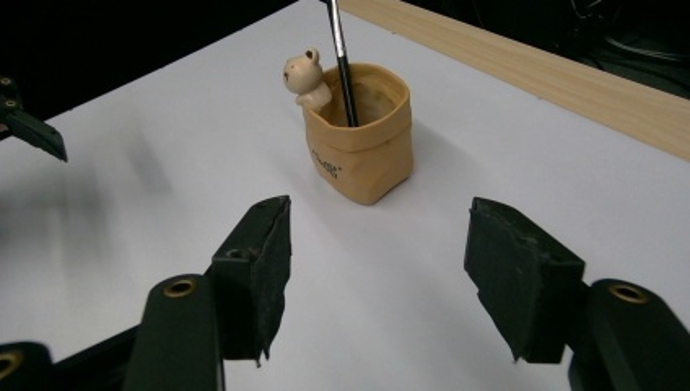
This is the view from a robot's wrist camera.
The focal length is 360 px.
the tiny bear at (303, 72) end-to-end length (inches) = 1.4
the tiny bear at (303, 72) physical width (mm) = 25
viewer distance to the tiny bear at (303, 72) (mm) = 226
